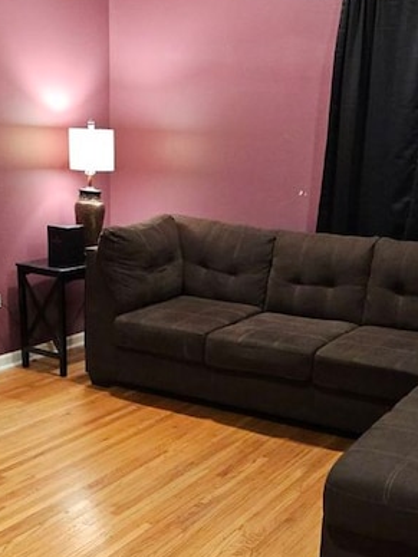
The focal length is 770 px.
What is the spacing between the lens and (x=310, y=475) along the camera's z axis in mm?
3197

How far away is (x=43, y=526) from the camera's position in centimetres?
275

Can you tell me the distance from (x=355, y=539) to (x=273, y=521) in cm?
63

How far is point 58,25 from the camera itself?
4815 mm

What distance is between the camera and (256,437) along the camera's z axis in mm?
3625

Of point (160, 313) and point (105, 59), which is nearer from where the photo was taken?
point (160, 313)

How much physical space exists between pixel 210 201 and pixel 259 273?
2.58ft

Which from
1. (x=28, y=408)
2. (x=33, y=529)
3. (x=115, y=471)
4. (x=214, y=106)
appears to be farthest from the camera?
(x=214, y=106)

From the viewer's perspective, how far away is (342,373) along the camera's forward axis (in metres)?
3.46

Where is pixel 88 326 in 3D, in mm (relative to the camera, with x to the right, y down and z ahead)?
(-663, 272, 4270)

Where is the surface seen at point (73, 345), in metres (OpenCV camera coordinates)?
(-0.88, 0.44, 5.03)

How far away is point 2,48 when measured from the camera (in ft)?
14.6

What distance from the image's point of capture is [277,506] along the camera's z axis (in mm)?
2924

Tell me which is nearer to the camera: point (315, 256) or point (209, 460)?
point (209, 460)

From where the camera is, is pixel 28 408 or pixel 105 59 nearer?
pixel 28 408

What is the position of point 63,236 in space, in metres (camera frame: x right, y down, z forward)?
(-0.84, -0.23, 4.53)

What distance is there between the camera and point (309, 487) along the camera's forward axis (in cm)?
309

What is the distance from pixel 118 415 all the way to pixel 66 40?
2384mm

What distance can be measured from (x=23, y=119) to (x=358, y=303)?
2.20m

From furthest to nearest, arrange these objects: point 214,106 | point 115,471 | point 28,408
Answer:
point 214,106 → point 28,408 → point 115,471

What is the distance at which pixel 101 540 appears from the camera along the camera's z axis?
2642mm

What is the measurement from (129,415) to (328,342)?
1.07 meters

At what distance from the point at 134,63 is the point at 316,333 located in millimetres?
2398
